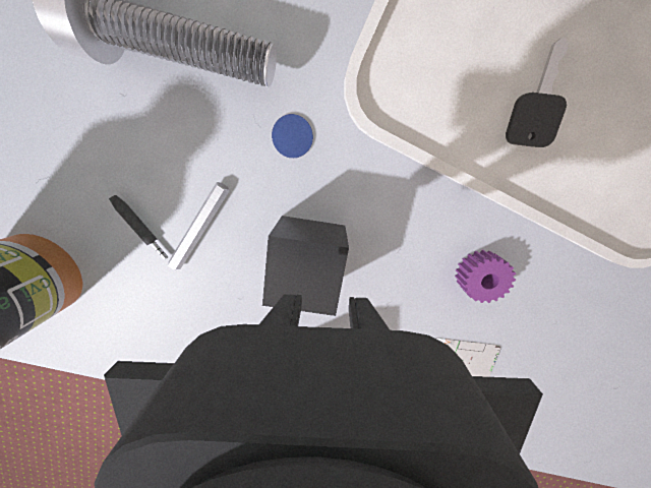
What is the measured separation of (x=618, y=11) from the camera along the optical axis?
14.1 cm

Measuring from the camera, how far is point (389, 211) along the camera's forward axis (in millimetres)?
182

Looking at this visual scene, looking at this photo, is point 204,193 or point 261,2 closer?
point 261,2

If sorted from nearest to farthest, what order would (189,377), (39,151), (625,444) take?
(189,377) → (39,151) → (625,444)

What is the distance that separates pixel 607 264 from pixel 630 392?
0.128 meters

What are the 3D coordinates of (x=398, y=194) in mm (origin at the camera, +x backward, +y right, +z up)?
(-178, 46, 31)

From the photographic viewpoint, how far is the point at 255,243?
191 mm

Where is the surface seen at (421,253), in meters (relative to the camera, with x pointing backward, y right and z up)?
(-0.191, 0.066, -0.007)

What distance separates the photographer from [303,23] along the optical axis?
0.485 ft

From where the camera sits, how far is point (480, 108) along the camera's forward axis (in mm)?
157

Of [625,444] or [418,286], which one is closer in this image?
[418,286]

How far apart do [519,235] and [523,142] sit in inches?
2.37

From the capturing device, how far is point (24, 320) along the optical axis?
0.546 feet

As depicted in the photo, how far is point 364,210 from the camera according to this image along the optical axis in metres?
0.182

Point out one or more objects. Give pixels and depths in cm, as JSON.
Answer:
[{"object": "gear", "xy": [490, 283], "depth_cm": 18.7}, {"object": "cube", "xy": [306, 263], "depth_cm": 14.9}, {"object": "coin", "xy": [292, 135], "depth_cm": 16.5}, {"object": "key", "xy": [539, 107], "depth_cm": 15.3}, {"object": "tray", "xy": [472, 85], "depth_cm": 15.4}, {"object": "bolt", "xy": [154, 37], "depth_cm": 12.8}]

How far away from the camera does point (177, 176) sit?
17.6cm

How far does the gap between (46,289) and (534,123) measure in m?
0.310

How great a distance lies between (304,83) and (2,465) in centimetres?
269.8
